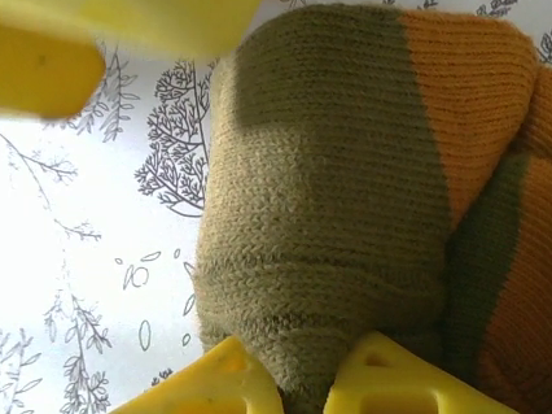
camera-to-pixel (x=79, y=240) distance (m) = 0.16
dist pixel (x=79, y=240) to pixel (x=464, y=48) (m) = 0.13
d(pixel (x=423, y=174), pixel (x=306, y=3)) (m) = 0.09
nearest pick (pixel (x=408, y=127), pixel (x=42, y=316)) = pixel (x=408, y=127)
distance to pixel (x=306, y=3) minus distance to pixel (x=464, y=48) (m) = 0.06
camera depth of pixel (x=423, y=174) (m) = 0.09
